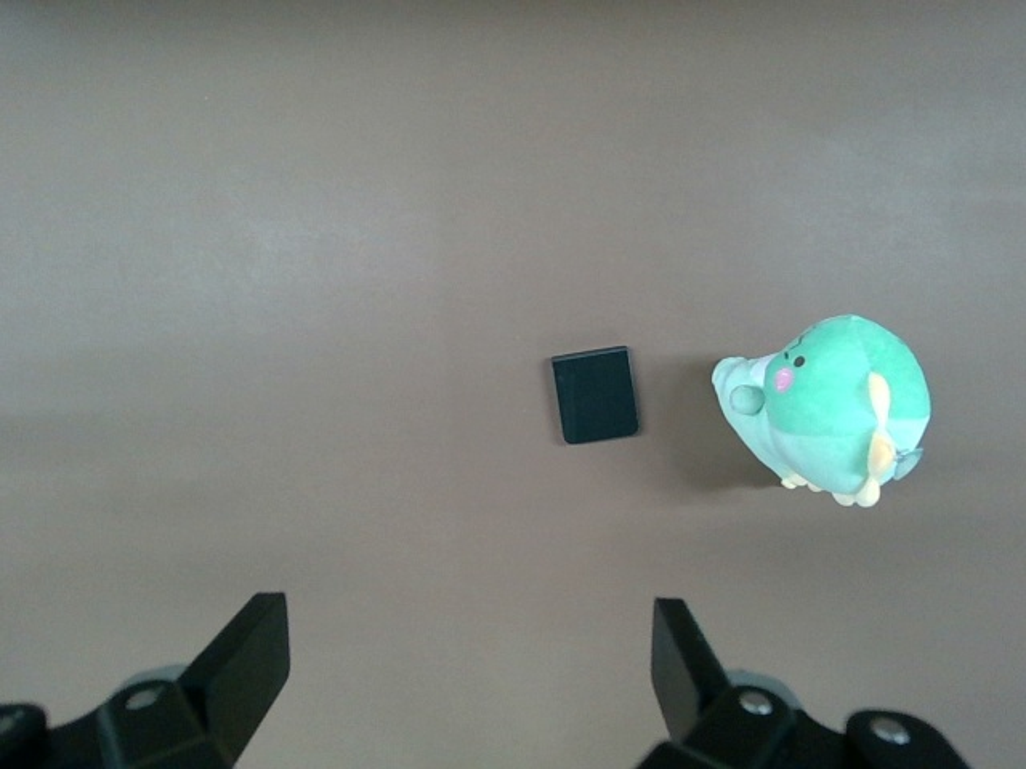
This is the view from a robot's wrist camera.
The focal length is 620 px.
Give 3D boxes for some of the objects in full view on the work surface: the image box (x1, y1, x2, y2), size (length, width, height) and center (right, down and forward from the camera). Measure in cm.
1. teal plush toy: [713, 316, 930, 506]; [12.4, 10.2, 18.7]; [22.9, 1.3, 49.0] cm

